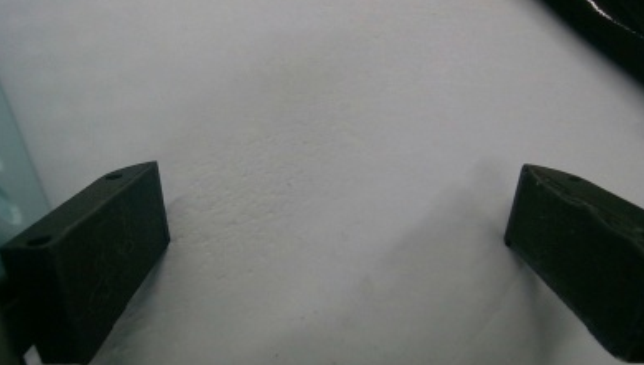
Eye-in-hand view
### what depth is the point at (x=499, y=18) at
13.7 centimetres.

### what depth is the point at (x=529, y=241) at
8.2 centimetres.

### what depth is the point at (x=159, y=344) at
8.5 centimetres.

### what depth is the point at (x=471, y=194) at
10.5 centimetres.

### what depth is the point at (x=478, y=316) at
9.1 centimetres.

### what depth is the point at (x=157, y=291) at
9.0 centimetres.

